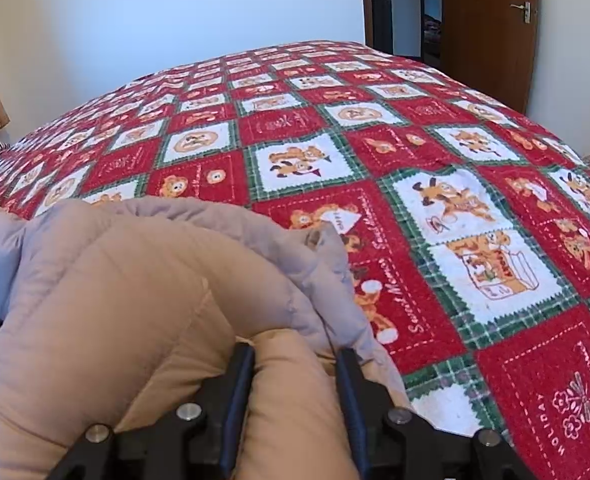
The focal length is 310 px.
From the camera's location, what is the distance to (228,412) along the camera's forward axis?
0.068m

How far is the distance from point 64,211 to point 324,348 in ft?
0.391

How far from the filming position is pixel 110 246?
0.094m

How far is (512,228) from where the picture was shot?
0.175 metres

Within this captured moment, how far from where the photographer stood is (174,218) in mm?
124

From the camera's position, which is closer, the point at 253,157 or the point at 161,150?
the point at 253,157

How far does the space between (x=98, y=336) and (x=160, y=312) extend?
22 mm

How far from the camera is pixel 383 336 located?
0.445 ft

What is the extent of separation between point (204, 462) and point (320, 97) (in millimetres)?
437

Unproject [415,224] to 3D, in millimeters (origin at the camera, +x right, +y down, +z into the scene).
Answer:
(78, -12, 190)

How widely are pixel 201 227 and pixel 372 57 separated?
70.7 centimetres

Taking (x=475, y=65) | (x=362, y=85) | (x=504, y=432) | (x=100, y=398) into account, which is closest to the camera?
(x=100, y=398)

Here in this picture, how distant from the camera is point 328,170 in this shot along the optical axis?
250 mm

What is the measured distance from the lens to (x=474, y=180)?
8.59 inches

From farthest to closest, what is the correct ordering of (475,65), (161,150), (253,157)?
(475,65) → (161,150) → (253,157)

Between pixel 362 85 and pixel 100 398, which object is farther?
pixel 362 85

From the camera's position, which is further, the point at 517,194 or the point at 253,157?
the point at 253,157

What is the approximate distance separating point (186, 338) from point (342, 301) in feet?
0.199

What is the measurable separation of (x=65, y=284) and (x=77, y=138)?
0.614m

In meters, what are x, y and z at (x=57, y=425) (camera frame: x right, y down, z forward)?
(-0.066, 0.048, 0.054)

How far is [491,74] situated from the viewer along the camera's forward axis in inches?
64.15

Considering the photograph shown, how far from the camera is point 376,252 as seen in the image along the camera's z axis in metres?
0.177

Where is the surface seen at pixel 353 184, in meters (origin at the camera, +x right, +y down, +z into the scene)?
(0.044, -0.043, 0.232)
